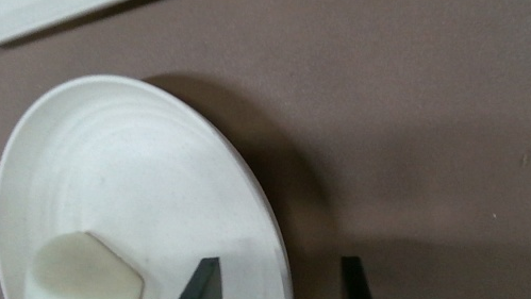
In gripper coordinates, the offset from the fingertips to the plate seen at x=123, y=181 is 3.5 in to the left, 0.9 in up and 2.7 in forward.
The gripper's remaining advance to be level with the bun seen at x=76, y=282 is 1.9 in.
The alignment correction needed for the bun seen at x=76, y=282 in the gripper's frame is 4.3 in to the left and 1.0 in down.
